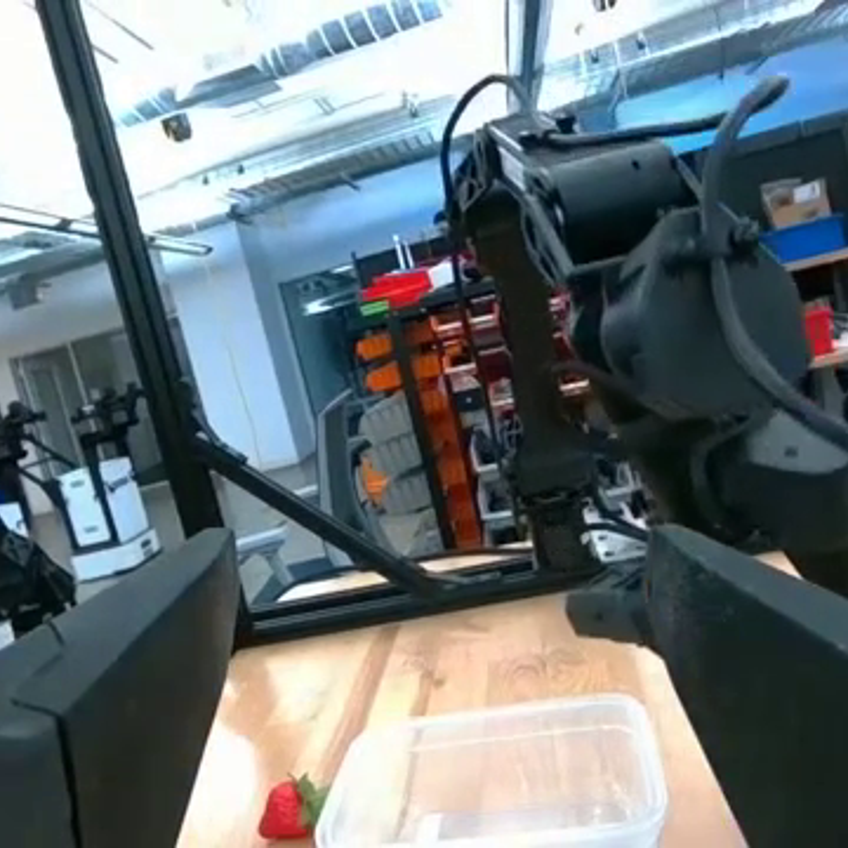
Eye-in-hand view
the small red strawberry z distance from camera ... 46.6 cm
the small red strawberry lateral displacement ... 5.5 cm to the left
